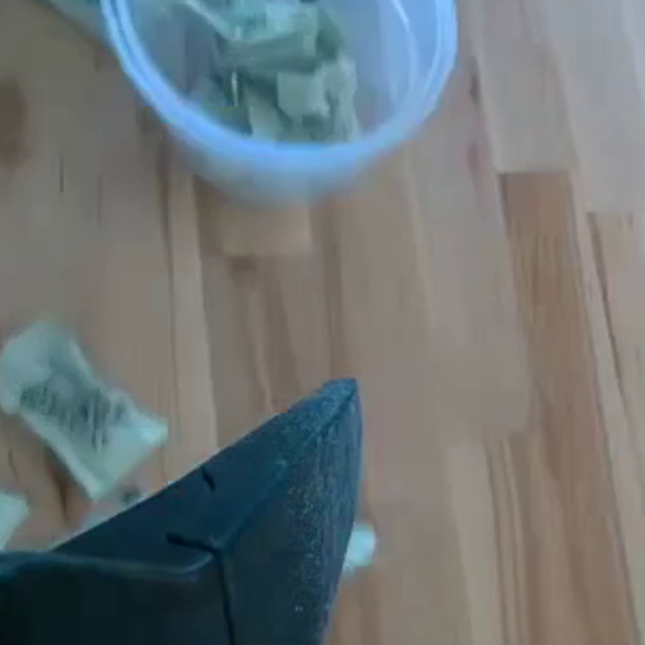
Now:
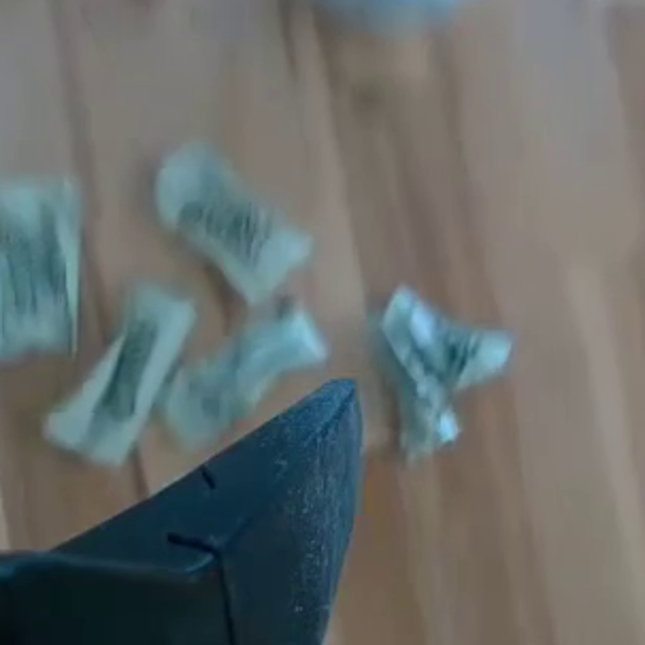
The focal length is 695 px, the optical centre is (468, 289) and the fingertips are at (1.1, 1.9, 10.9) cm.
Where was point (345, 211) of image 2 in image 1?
[208, 388]
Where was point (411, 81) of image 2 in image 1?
[292, 249]
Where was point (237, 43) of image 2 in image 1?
[107, 210]
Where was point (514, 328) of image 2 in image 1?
[381, 519]
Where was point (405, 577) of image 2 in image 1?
out of view
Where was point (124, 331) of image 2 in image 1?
out of view
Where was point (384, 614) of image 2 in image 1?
out of view
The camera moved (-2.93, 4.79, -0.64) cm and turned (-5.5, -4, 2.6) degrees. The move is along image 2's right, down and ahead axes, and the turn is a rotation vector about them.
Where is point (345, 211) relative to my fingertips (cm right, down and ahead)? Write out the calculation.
Same point in image 1: (208, 388)
Lens distortion: small
With the camera's turn undone = (208, 388) rotated by (5.5, 4, -2.6) degrees = (267, 329)
Disparity in y = 329 - 211 = 118 px
Pixels from centre = 329 - 289 = 40 px
Depth = (focal length · move down - pixels from centre · move ahead) / disparity = (695 · 4.79 - 40 · (-0.64)) / 118 = (3329.05 - (-25.6)) / 118 = 3354.65 / 118 = 28.4 cm
Right of the camera = (x - centre x) · depth / focal length = (345 - 468) · 28.4 / 695 = -5.0 cm
Down from the camera = (y - centre y) · depth / focal length = (211 - 289) · 28.4 / 695 = -3.2 cm
From the fingertips = (right, down, depth) - fingertips = (-5.0, -3.2, 28.4) - (1.1, 1.9, 10.9) = (-6.1, -5.1, 17.5) cm
Between the fingers? no
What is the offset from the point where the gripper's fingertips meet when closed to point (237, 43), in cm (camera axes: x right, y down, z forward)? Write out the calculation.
Same point in image 1: (107, 210)
Lens distortion: small
With the camera's turn undone = (107, 210) rotated by (5.5, 4, -2.6) degrees = (157, 160)
Disparity in y = 160 - 43 = 117 px
Pixels from centre = 160 - 289 = -129 px
Depth = (focal length · move down - pixels from centre · move ahead) / disparity = (695 · 4.79 - (-129) · (-0.64)) / 117 = (3329.05 - 82.56) / 117 = 3246.49 / 117 = 27.7 cm
Right of the camera = (x - centre x) · depth / focal length = (237 - 468) · 27.7 / 695 = -9.2 cm
Down from the camera = (y - centre y) · depth / focal length = (43 - 289) · 27.7 / 695 = -9.8 cm
From the fingertips = (right, down, depth) - fingertips = (-9.2, -9.8, 27.7) - (1.1, 1.9, 10.9) = (-10.3, -11.7, 16.8) cm
Between the fingers? no
